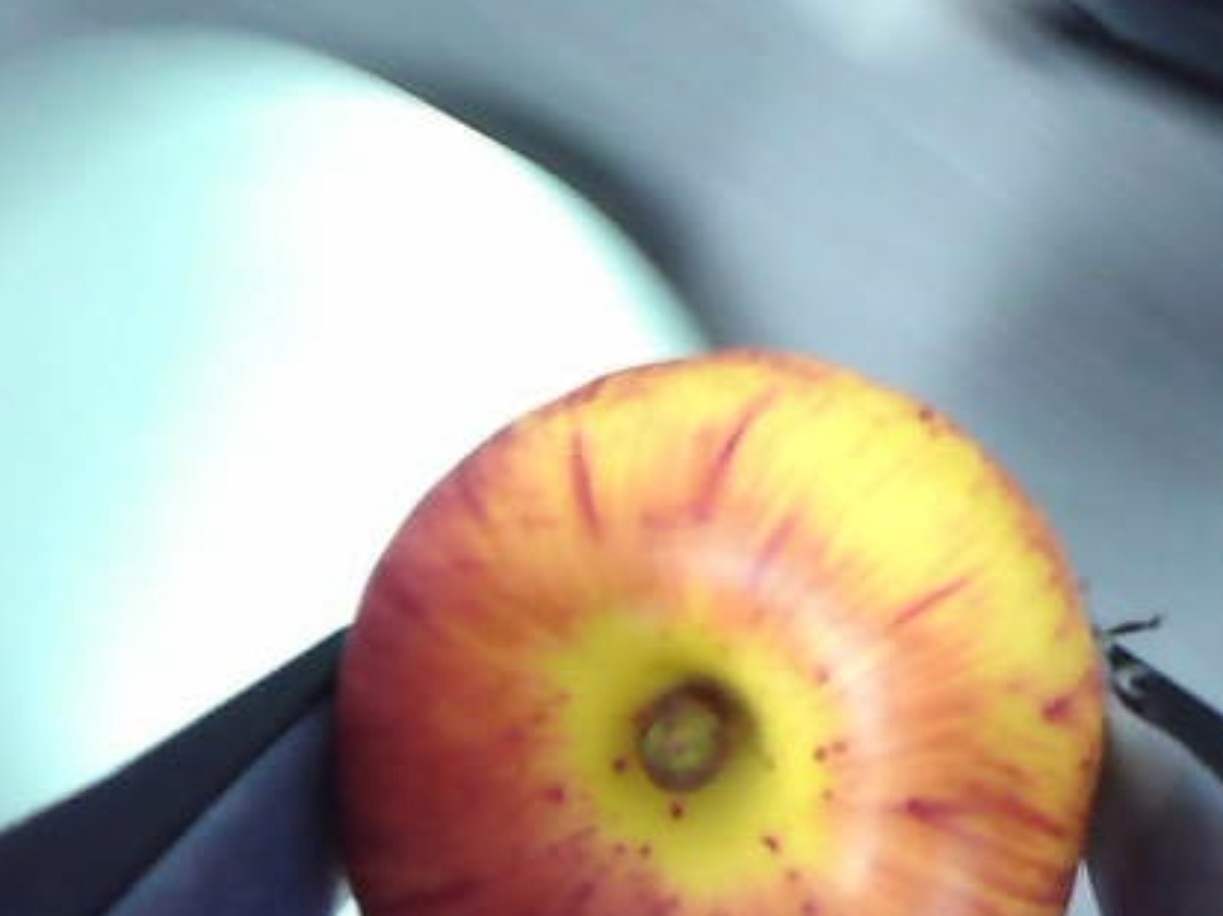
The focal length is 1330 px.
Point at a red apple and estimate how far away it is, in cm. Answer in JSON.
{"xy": [722, 675], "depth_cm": 11.4}
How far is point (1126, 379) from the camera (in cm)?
26.6
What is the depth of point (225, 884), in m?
0.103
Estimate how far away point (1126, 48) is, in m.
0.263
